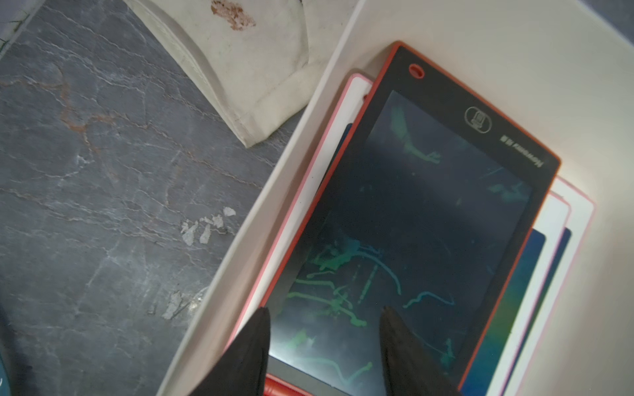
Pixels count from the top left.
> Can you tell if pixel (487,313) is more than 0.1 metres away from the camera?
Yes.
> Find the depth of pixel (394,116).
Roughly 0.143 metres.
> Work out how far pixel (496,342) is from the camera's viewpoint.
Roughly 0.156 metres.
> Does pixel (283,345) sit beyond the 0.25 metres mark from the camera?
No.
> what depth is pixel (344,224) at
Roughly 0.140 metres.
